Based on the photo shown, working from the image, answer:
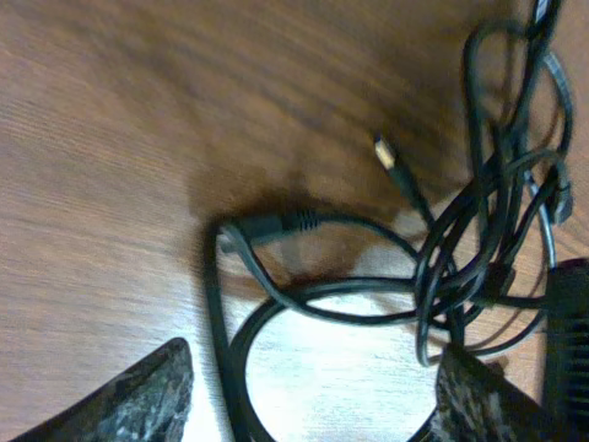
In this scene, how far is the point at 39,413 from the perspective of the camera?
180 millimetres

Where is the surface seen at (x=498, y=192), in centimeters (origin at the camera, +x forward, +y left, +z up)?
(19.4, -10.3, 1.5)

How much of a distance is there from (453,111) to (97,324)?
18.9cm

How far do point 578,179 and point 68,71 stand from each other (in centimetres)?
28.8

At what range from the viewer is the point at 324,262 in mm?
202

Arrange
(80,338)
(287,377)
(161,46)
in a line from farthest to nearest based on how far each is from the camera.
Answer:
(287,377)
(80,338)
(161,46)

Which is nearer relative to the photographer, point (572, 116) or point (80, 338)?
point (80, 338)

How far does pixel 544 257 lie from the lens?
27.4 centimetres

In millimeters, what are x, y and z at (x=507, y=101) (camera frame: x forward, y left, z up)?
(201, -112, 63)

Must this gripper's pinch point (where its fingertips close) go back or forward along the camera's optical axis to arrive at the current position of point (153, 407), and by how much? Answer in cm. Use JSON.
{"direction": "back", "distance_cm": 2.2}

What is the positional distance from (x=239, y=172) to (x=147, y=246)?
0.047 m

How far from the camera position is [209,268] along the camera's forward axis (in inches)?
7.07

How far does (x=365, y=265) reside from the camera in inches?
8.38

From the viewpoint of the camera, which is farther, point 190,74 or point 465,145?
point 465,145

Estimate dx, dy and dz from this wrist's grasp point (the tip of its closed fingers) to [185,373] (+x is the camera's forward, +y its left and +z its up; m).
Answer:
(-0.005, 0.030, 0.000)

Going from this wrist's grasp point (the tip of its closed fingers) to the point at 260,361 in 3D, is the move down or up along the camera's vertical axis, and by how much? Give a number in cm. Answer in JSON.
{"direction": "down", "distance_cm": 4.1}

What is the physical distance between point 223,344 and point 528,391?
310 mm

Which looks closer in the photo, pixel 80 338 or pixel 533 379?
pixel 80 338

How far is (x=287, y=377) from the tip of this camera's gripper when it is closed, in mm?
143

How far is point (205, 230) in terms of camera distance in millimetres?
171

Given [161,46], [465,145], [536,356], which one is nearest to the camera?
[161,46]

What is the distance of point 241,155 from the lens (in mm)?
162

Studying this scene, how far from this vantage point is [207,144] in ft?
0.512

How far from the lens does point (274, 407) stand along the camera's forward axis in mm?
233

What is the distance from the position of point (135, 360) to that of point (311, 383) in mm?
102

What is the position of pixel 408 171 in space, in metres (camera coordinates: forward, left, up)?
(0.195, -0.057, 0.025)

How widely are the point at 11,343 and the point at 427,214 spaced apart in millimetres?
193
